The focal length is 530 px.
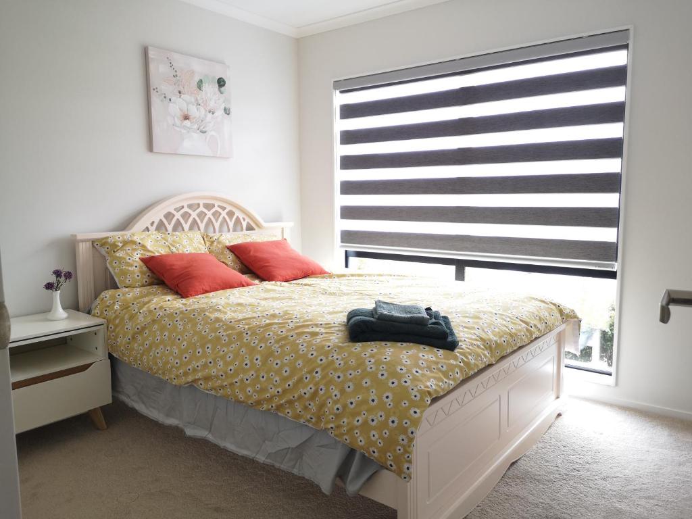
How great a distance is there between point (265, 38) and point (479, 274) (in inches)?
101

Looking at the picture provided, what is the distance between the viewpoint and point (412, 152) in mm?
4082

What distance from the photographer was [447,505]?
2029mm

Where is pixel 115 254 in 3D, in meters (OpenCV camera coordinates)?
(-1.37, -0.03, 3.14)

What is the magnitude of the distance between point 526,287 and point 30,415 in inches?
121

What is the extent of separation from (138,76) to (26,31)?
2.23ft

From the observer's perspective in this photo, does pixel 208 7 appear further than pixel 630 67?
Yes

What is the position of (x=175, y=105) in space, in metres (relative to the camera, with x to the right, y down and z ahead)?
(-1.18, -1.07, 3.65)

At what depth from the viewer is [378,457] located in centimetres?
175

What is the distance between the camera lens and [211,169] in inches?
156

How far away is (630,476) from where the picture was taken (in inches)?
96.2

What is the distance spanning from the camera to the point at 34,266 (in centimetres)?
305

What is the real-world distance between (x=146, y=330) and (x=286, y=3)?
2623mm

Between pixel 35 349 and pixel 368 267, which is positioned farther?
pixel 368 267

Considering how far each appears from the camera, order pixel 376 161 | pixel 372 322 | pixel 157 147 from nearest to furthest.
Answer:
pixel 372 322 < pixel 157 147 < pixel 376 161

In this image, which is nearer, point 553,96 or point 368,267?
point 553,96

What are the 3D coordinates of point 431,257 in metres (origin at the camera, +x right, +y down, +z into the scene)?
(0.66, -0.02, 4.09)

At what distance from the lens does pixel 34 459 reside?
102 inches

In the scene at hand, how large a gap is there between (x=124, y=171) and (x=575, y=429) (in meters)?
3.16

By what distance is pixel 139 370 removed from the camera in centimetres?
289

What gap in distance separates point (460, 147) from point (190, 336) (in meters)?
2.36

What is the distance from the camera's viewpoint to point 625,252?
3.20 m

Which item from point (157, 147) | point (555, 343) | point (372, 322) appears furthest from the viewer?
point (157, 147)
